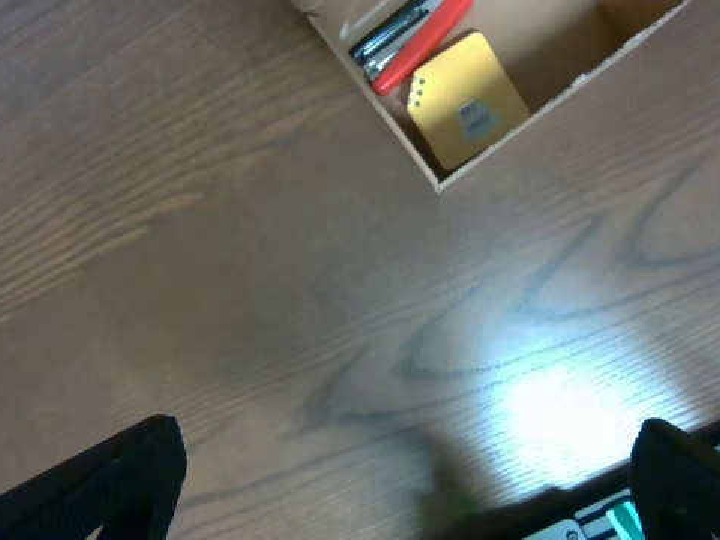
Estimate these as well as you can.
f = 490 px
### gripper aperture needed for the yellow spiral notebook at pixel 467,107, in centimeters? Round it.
8 cm

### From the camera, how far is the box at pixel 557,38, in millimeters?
380 mm

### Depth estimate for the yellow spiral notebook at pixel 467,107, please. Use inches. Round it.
15 in

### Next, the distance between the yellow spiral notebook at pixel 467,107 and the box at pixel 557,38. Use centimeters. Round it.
9 cm

